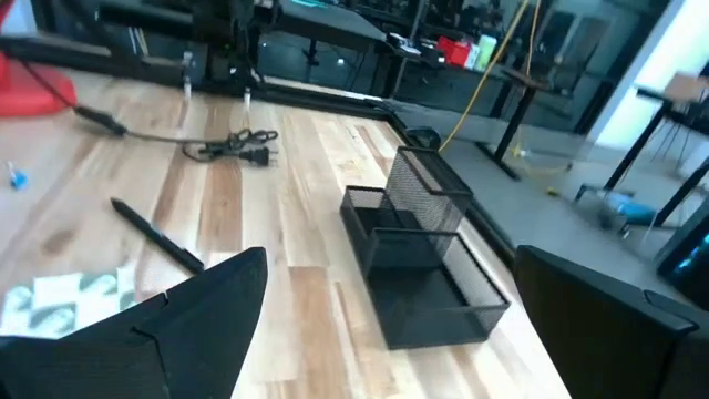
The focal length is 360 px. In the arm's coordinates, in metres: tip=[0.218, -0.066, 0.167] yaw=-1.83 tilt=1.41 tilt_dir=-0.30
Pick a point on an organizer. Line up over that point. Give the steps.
Organizer: pixel (421, 255)
Spot straight below the gripper: below the image
Offset right in the image ≈ 0.101 m
Offset up in the image ≈ 0.231 m
Image right, in the arm's axes = (cos(yaw), sin(yaw)) = (cos(-1.83), sin(-1.83)) = (-0.256, -0.967)
Image up, in the arm's axes = (-sin(yaw), cos(yaw)) = (0.967, -0.256)
Move = offset right · image right + offset up · image up = 0.101 · (-0.256, -0.967) + 0.231 · (0.967, -0.256) = (0.198, -0.157) m
Goal = tip + move = (0.218, -0.066) + (0.198, -0.157) = (0.416, -0.223) m
Distance to move = √(0.198² + (-0.157)²) = 0.253 m
Lined up to begin with (within 0.02 m)? 0.253 ≥ 0.02, so no
